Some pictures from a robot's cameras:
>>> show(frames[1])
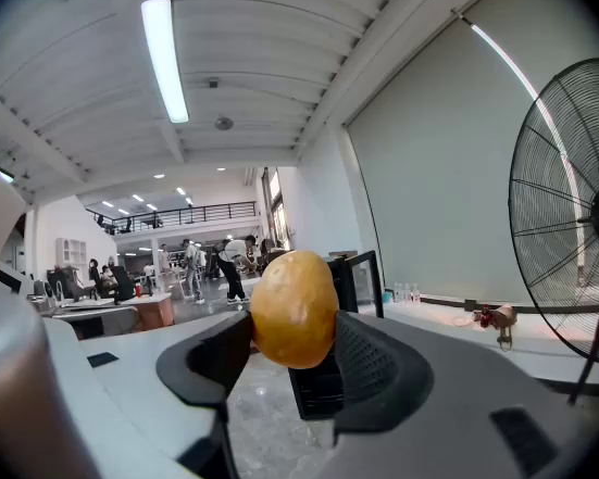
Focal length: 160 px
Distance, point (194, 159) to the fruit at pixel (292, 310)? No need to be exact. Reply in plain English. That's roughly 10 ft.
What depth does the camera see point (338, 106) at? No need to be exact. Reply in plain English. 6 ft, roughly.
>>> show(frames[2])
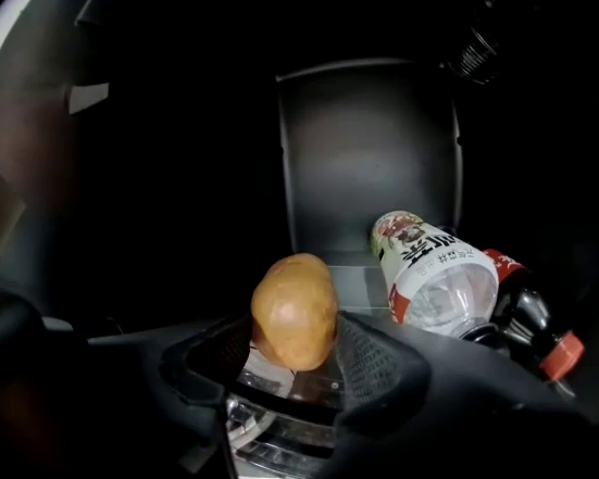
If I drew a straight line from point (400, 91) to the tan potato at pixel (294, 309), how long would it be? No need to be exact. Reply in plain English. They're about 1 ft apart.
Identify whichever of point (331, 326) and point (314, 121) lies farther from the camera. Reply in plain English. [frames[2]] Point (314, 121) is the more distant one.
